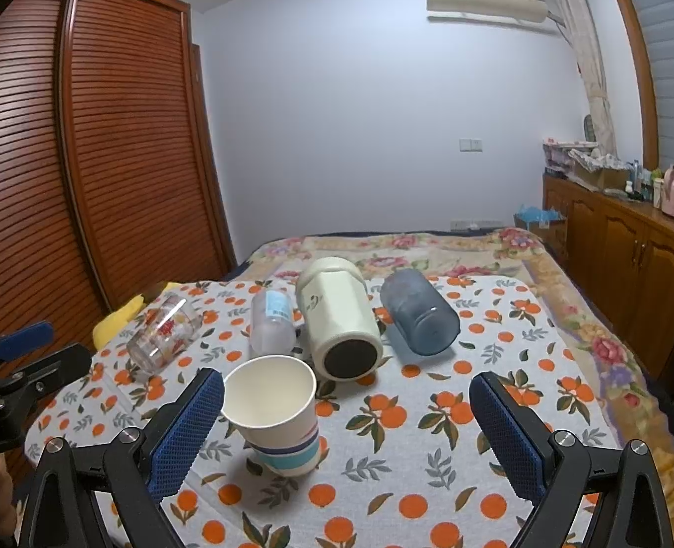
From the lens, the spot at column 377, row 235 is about 60.4 in away.
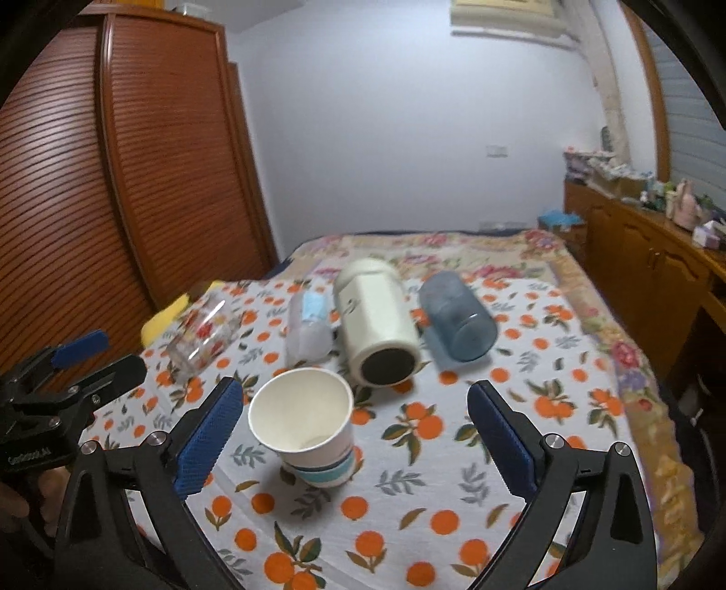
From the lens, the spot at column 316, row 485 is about 7.2 in away.
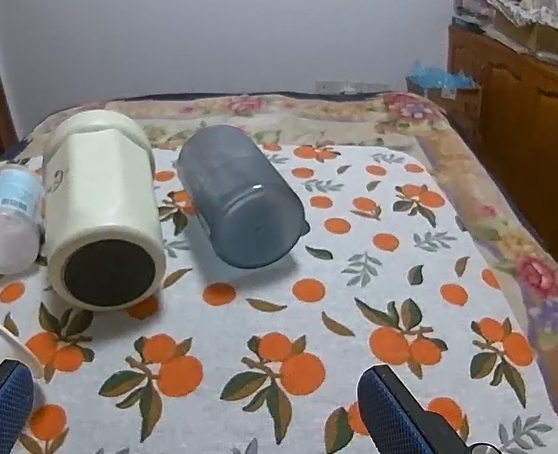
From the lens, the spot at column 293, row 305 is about 9.8 in away.
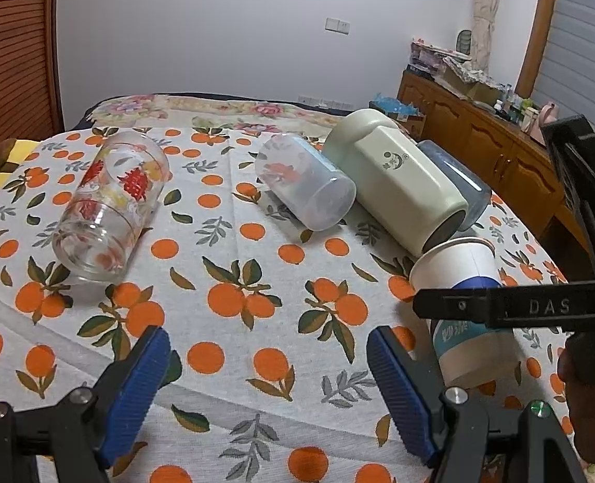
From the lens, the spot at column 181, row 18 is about 59.7 in away.
